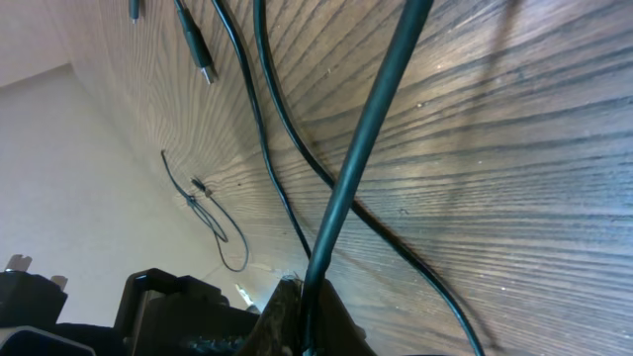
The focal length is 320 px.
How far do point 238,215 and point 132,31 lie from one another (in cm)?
23.8

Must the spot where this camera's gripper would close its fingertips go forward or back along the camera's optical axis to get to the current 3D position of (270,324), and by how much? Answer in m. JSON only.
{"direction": "back", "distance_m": 0.028}

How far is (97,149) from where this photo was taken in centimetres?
78.6

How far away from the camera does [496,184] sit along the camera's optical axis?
12.1 centimetres

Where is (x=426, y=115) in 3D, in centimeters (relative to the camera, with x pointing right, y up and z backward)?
(4.4, 2.4, -12.5)

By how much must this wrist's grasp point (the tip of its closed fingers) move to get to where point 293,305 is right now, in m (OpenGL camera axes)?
(-0.005, 0.004, 0.019)

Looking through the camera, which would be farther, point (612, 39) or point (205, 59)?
point (205, 59)

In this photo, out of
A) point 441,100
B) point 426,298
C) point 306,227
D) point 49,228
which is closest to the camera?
point 441,100

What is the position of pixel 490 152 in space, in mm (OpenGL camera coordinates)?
(64, 9, -115)

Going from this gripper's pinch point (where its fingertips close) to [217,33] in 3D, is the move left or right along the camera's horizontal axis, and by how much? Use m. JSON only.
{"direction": "left", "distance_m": 0.060}

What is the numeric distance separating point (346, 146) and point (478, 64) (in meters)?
0.083

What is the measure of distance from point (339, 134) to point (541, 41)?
99 mm

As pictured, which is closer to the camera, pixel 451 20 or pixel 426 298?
pixel 451 20

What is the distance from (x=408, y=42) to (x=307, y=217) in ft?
0.663

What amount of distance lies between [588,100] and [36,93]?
97.7cm

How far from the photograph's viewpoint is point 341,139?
17.3cm

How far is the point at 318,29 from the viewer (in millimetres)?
139

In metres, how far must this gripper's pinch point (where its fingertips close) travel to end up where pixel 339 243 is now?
0.159

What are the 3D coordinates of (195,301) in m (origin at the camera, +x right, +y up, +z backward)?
(-0.049, -0.052, -0.133)

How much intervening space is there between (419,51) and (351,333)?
9.4 centimetres

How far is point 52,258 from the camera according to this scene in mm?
725

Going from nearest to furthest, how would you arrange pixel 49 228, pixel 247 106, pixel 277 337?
pixel 277 337, pixel 247 106, pixel 49 228

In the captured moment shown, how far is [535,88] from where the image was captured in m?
0.093

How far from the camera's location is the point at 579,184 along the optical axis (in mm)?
100

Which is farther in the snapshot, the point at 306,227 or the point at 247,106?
the point at 306,227

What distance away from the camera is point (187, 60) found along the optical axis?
25.5 cm

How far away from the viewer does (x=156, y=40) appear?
0.904ft
